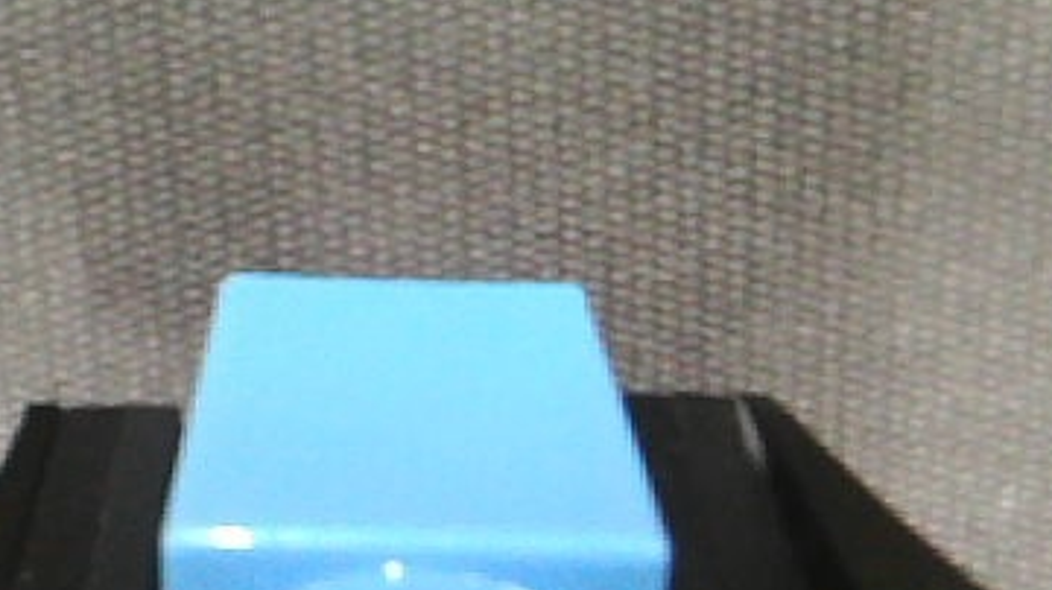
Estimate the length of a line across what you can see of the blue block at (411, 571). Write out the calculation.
Physical size ≈ 2.7 cm
Opposite edges: (165, 571), (667, 571)
Size in the image = 667 - 165 = 502 px
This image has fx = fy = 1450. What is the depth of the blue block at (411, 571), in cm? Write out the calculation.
Depth = focal length × physical size / size in the image = 1450 × 2.7 / 502 = 7.8 cm
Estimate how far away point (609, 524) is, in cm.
8.1
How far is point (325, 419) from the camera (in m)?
0.090
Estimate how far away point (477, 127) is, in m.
0.150
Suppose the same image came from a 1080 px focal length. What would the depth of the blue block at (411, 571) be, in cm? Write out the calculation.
Depth = focal length × physical size / size in the image = 1080 × 2.7 / 502 = 5.8 cm
